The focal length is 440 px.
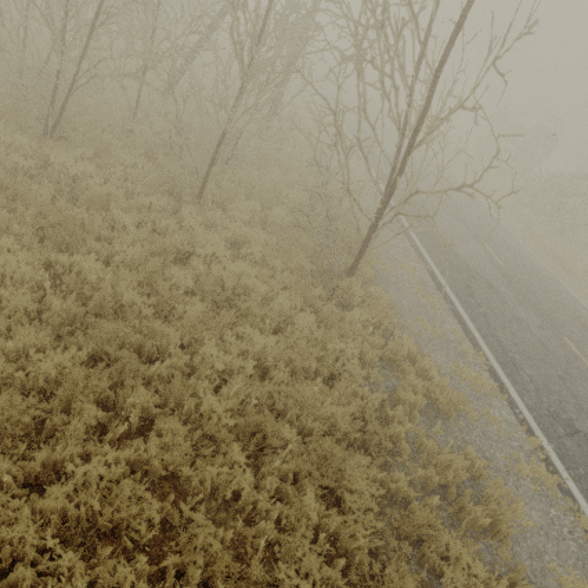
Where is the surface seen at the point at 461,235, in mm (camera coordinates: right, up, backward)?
(6038, 2170, -16122)

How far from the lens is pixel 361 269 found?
34.9 ft

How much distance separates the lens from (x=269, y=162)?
13612 millimetres

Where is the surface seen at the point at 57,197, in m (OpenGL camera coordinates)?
(-4.24, 1.75, -7.66)

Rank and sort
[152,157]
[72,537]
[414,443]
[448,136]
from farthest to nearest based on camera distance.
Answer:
1. [448,136]
2. [152,157]
3. [414,443]
4. [72,537]

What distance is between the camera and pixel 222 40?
84.9ft

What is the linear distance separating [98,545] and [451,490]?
16.1ft

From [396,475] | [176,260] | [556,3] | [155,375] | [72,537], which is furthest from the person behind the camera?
[556,3]

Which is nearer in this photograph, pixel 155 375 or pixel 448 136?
pixel 155 375

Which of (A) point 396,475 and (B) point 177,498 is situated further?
(A) point 396,475

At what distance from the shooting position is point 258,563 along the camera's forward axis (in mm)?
5056

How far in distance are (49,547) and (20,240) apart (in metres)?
4.64

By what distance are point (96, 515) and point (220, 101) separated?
31.4 feet

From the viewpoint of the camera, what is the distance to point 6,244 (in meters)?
6.46

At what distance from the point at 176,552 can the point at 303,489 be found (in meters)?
1.73

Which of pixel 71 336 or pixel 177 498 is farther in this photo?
pixel 71 336

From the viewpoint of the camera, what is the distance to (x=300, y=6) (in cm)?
968

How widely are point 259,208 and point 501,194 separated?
20.0 m

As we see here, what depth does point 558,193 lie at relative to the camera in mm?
23511

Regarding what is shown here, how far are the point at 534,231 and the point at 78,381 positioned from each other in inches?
893

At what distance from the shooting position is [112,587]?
14.6 feet

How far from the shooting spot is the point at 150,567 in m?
4.53
